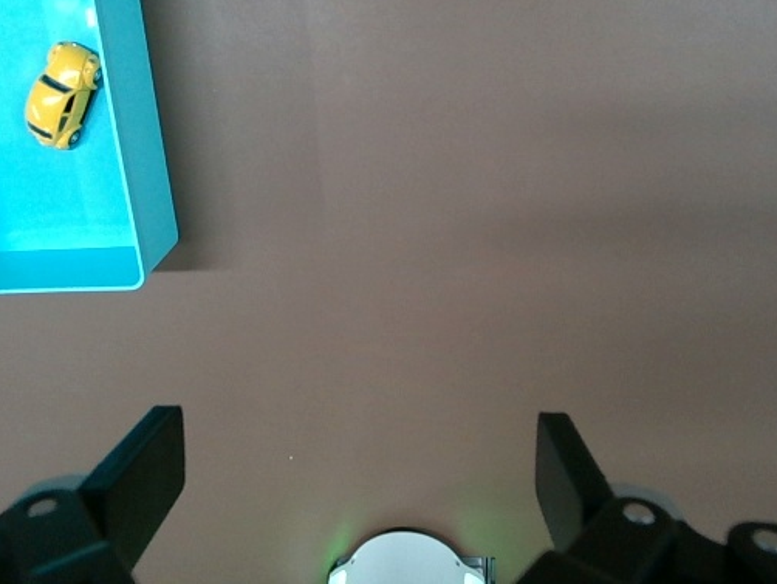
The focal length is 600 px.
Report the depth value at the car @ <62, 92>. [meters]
Approximately 0.557 m.

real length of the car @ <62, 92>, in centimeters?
Roughly 10.4 cm at its longest.

